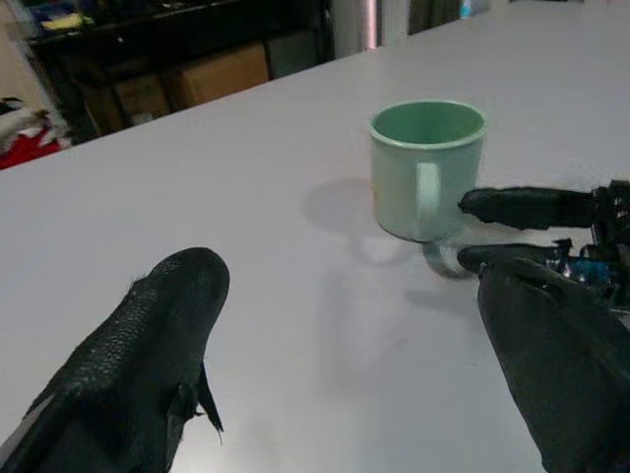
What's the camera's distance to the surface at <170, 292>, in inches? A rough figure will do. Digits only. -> 3
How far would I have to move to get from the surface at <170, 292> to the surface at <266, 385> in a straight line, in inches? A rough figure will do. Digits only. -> 6
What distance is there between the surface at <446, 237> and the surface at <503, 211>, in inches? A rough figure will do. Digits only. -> 2
